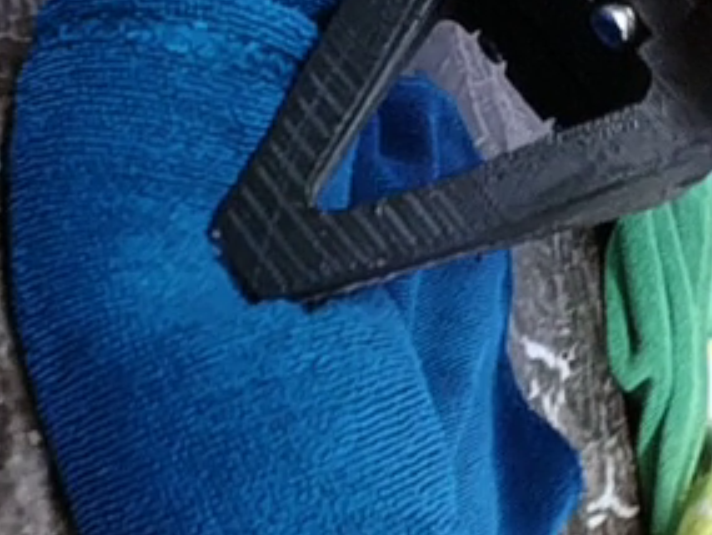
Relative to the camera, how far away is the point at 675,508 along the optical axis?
0.32 metres

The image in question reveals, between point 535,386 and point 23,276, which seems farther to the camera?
point 535,386

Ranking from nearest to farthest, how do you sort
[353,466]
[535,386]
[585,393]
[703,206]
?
[353,466] → [535,386] → [585,393] → [703,206]

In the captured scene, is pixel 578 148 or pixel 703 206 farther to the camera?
pixel 703 206

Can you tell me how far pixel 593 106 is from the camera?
0.423 feet

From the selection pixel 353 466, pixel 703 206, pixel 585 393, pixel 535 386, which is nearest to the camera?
pixel 353 466

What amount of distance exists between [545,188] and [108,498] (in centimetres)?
7.0

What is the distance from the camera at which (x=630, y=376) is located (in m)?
0.33

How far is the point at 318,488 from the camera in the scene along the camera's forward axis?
0.10 meters

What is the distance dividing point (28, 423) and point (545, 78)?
9.7cm

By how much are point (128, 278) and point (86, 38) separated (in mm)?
36

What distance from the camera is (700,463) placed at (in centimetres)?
32.4

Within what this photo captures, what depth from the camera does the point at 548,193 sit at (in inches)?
4.35

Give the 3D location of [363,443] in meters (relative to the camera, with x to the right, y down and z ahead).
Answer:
(0.001, 0.022, 0.105)

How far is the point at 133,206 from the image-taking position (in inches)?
4.41

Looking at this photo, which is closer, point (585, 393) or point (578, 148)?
point (578, 148)

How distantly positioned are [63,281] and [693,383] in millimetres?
279

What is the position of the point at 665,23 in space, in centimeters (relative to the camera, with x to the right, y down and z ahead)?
(4.3, -3.2, 10.9)

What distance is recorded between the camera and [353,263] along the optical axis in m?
0.11

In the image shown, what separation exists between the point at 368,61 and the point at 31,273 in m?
0.06

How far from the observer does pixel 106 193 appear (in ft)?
0.37

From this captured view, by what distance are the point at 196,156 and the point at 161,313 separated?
22mm

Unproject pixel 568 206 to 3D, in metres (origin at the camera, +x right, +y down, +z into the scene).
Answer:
(0.028, -0.008, 0.111)
